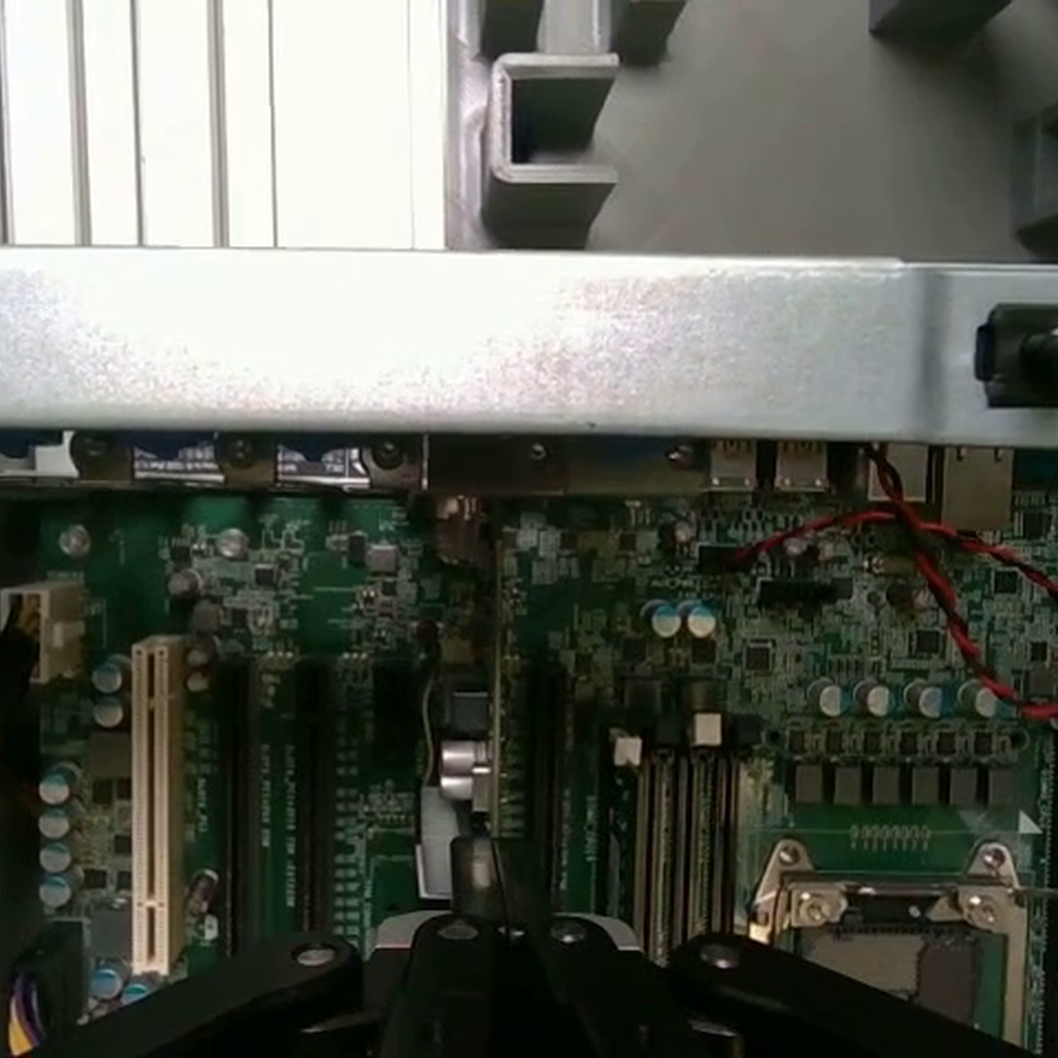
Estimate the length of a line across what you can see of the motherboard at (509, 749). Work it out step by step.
True span ≈ 27.4 cm
Edges: (42, 734), (1055, 767)
Apparent span = √((1055 - 42)² + (767 - 734)²) = 1014 px
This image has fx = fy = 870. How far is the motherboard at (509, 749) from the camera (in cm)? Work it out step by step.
Depth = focal length · true span / apparent span = 870 · 27.4 / 1014 = 23.5 cm
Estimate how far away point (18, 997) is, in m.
0.205
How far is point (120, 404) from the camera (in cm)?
7.9
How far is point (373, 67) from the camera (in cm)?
24.0
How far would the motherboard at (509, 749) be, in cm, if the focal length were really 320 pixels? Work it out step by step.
Depth = focal length · true span / apparent span = 320 · 27.4 / 1014 = 8.6 cm
